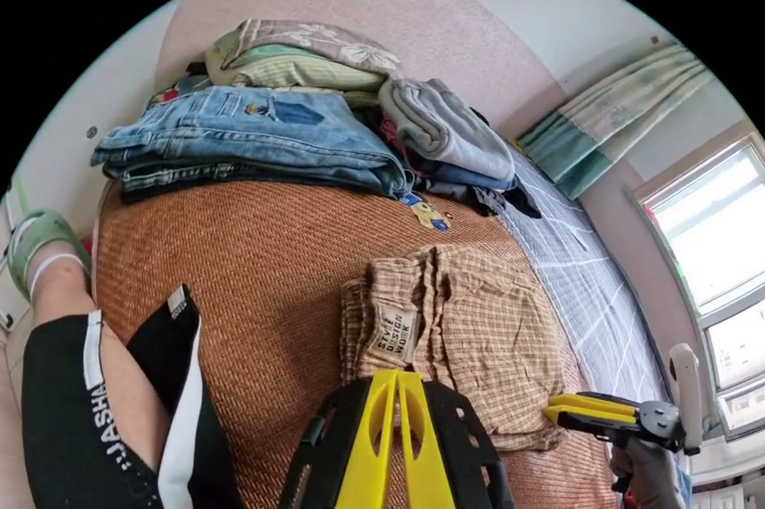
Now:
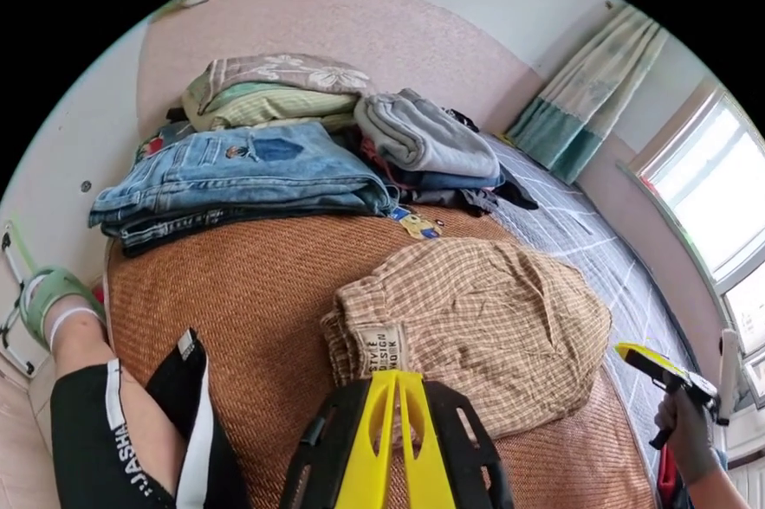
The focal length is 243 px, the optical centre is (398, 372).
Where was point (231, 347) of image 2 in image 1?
[227, 310]
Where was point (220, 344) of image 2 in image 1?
[214, 306]
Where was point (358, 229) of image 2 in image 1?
[369, 208]
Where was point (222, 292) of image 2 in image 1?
[222, 250]
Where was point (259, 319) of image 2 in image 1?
[260, 284]
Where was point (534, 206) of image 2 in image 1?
[538, 215]
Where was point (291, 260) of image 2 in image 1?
[299, 228]
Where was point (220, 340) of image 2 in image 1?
[215, 301]
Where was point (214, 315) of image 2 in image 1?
[211, 273]
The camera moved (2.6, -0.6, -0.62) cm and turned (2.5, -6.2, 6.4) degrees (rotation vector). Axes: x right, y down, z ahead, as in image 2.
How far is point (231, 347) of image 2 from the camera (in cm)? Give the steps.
Same point in image 1: (227, 310)
Lens distortion: too large to triangulate
Depth by eye ≈ 20.0 cm
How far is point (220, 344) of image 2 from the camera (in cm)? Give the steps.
Same point in image 1: (214, 306)
Lens distortion: too large to triangulate
Depth by eye ≈ 19.7 cm
